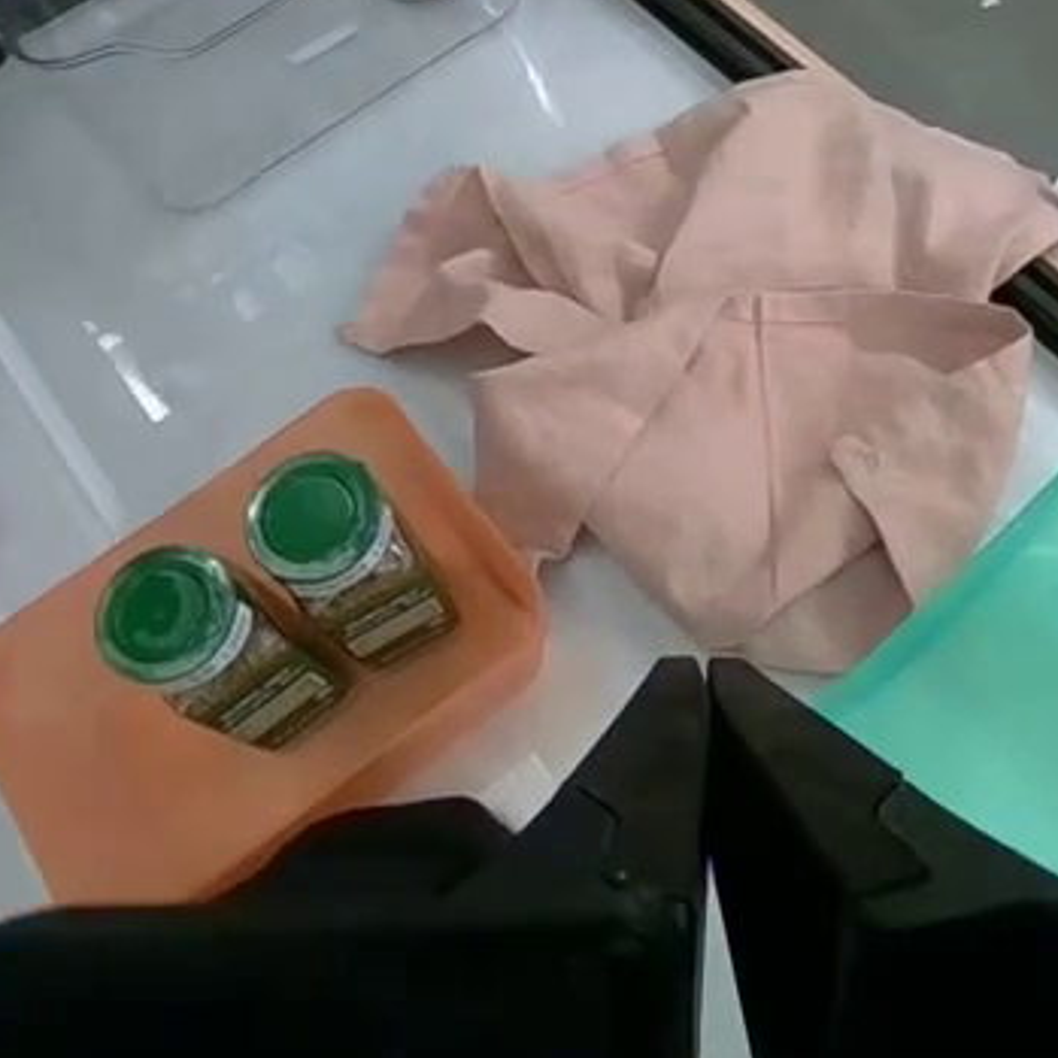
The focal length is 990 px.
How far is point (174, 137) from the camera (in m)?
0.521
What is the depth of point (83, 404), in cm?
46.5
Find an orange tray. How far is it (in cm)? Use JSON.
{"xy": [153, 804], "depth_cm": 35.4}
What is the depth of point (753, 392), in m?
0.419
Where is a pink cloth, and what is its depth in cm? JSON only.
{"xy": [753, 416], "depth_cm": 41.3}
